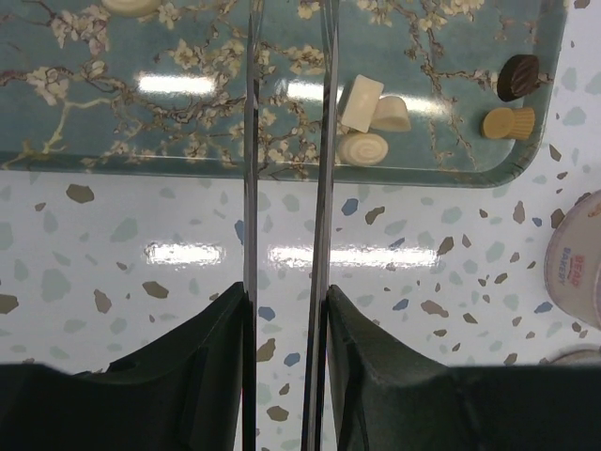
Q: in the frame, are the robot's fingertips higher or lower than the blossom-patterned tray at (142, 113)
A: Lower
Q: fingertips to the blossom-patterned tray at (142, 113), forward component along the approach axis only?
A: 152 millimeters
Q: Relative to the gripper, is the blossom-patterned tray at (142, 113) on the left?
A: Yes
